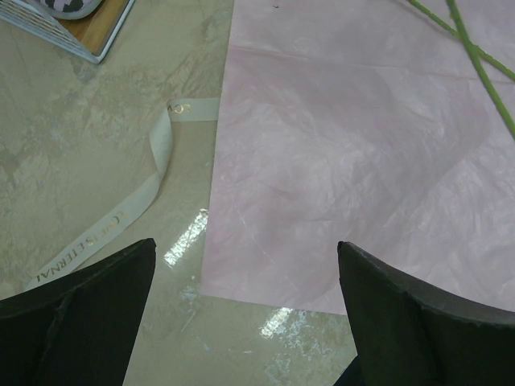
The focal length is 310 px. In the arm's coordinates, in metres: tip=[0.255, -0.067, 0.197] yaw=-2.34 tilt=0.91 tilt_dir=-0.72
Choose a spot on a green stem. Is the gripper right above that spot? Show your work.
Green stem: at (487, 56)
Spot straight below the gripper: (262, 230)
Gap right in the picture ≈ 0.242 m
Gap up in the picture ≈ 0.190 m
Picture right, in the arm's axes = (cos(yaw), sin(yaw)) = (cos(-2.34), sin(-2.34)) = (-0.696, -0.718)
Picture up, in the arm's axes = (-sin(yaw), cos(yaw)) = (0.718, -0.696)
Move = gap right · picture right + gap up · picture up = 0.242 · (-0.696, -0.718) + 0.190 · (0.718, -0.696) = (-0.032, -0.306) m
New position = tip + move = (0.255, -0.067) + (-0.032, -0.306) = (0.223, -0.373) m
Length of the move = √((-0.032)² + (-0.306)²) = 0.308 m
Lined up (within 0.02 m)? 0.308 ≥ 0.02, so no
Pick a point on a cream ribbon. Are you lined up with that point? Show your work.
Cream ribbon: at (181, 110)
Spot straight below the gripper: (262, 230)
Gap right in the picture ≈ -0.089 m
Gap up in the picture ≈ 0.128 m
Picture right, in the arm's axes = (cos(yaw), sin(yaw)) = (cos(-2.34), sin(-2.34)) = (-0.696, -0.718)
Picture up, in the arm's axes = (-sin(yaw), cos(yaw)) = (0.718, -0.696)
Move = gap right · picture right + gap up · picture up = -0.089 · (-0.696, -0.718) + 0.128 · (0.718, -0.696) = (0.154, -0.025) m
New position = tip + move = (0.255, -0.067) + (0.154, -0.025) = (0.409, -0.092) m
Length of the move = √(0.154² + (-0.025)²) = 0.156 m
Lined up (within 0.02 m)? 0.156 ≥ 0.02, so no
